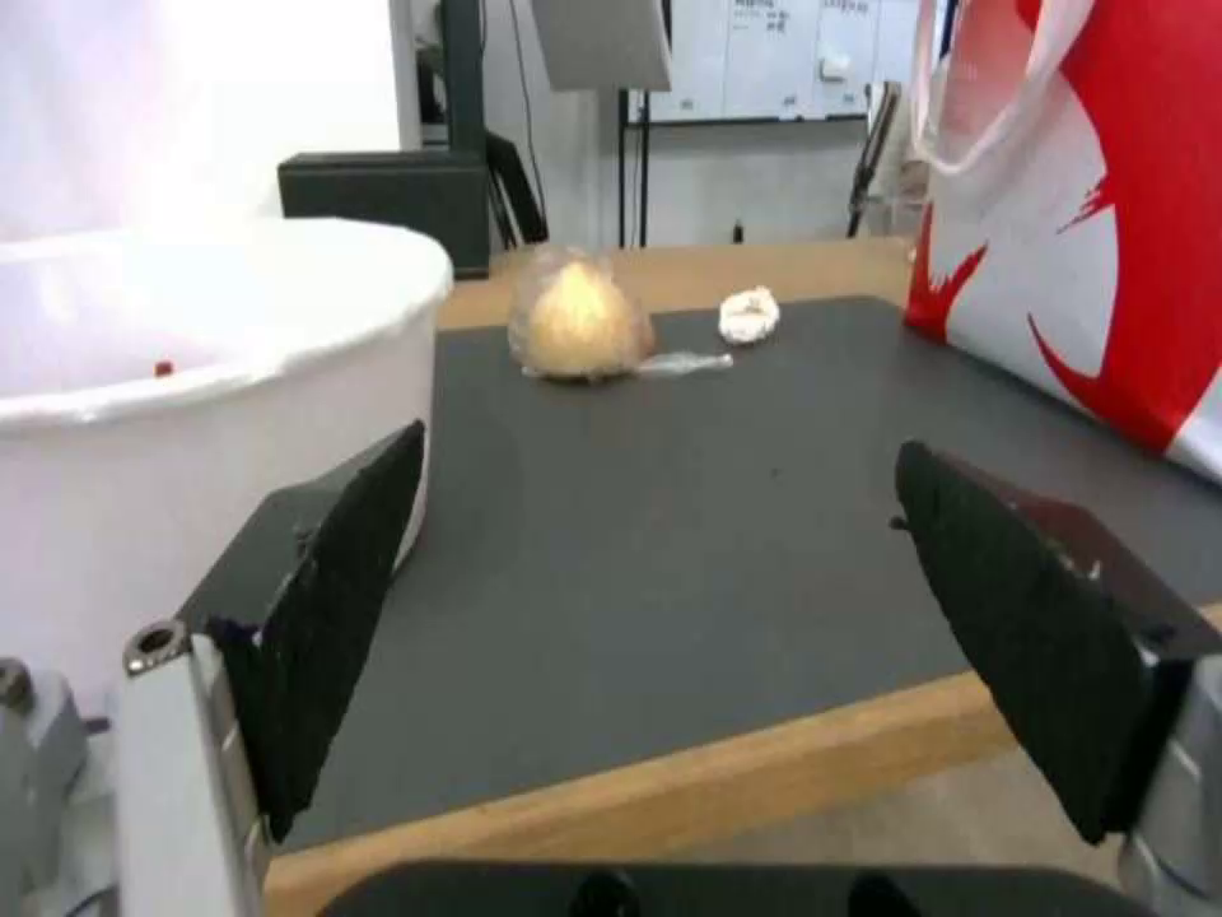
Operator: Any idea how wide the ball seen at [574, 317] is?
Robot: 4 inches.
Operator: Depth of the ball seen at [574, 317] from the viewer?
Robot: 17 inches.
Operator: Tell me how far into the scene the bowl seen at [191, 381] sits, measured from the camera.
Robot: 6 inches.
